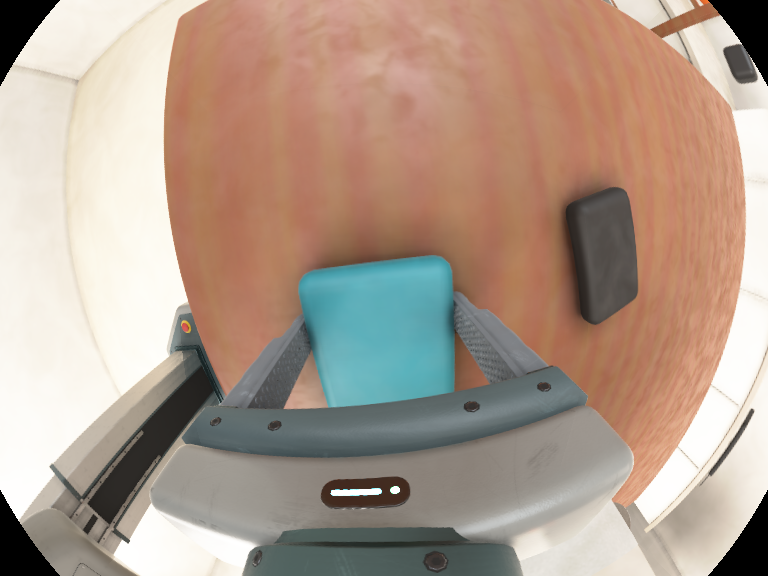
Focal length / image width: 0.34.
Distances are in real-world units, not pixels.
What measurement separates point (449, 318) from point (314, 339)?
0.097m

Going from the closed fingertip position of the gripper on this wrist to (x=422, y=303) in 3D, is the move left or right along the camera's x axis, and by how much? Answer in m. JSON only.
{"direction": "right", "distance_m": 0.029}

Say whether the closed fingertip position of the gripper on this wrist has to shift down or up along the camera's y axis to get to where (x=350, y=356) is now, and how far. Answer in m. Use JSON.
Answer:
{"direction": "down", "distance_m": 0.026}

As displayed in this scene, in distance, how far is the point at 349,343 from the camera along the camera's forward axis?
0.180 metres

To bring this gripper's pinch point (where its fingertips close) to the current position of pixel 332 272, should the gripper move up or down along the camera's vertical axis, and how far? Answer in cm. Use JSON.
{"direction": "up", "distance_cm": 3.4}

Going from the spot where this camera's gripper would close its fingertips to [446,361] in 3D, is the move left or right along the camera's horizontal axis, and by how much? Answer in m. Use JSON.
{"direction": "right", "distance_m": 0.050}

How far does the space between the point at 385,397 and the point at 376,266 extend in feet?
0.337

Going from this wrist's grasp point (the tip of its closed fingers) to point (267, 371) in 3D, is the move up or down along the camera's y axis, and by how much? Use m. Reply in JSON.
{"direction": "down", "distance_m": 0.020}

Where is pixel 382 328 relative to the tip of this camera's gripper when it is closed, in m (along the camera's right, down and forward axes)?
(0.002, 0.004, -0.030)

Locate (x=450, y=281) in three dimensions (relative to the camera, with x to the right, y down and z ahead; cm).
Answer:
(4.5, -0.4, 17.3)

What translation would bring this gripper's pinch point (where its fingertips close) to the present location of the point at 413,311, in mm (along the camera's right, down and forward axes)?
(23, -8, -33)

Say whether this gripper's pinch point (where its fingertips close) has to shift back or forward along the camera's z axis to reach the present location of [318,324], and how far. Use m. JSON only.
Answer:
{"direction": "back", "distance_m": 0.031}

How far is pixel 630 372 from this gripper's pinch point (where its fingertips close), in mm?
370

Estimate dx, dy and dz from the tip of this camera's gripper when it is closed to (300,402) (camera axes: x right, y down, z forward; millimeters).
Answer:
(-80, 90, 26)

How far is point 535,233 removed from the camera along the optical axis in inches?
7.54

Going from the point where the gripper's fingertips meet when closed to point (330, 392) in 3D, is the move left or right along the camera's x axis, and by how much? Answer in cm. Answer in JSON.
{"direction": "left", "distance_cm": 3.9}

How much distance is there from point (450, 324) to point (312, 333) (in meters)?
0.098

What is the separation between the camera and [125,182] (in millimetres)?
800

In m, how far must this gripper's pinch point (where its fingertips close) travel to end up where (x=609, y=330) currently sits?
0.264

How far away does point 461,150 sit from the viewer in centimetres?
17.4
